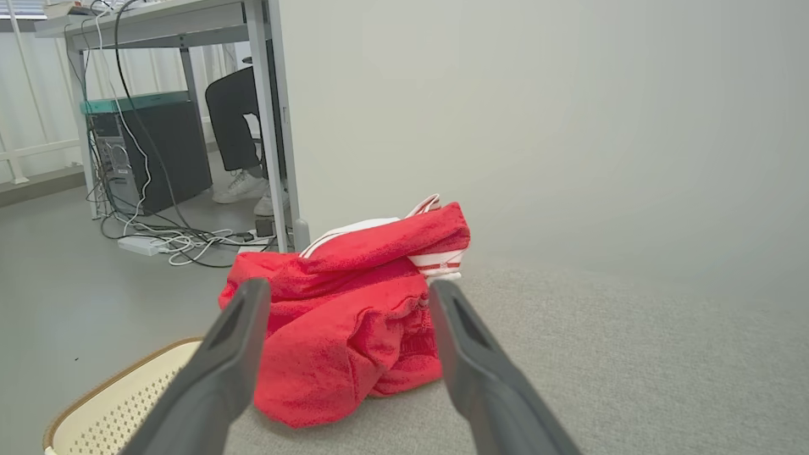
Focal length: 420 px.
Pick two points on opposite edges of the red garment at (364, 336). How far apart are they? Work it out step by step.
Real span ~ 12.1 cm
Edges: (334, 235), (382, 396)
Span in pixels = sqrt((382 - 334)**2 + (396 - 235)**2) = 168 px
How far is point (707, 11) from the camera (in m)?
0.524
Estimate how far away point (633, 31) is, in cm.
57.2
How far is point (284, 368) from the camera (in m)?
0.255
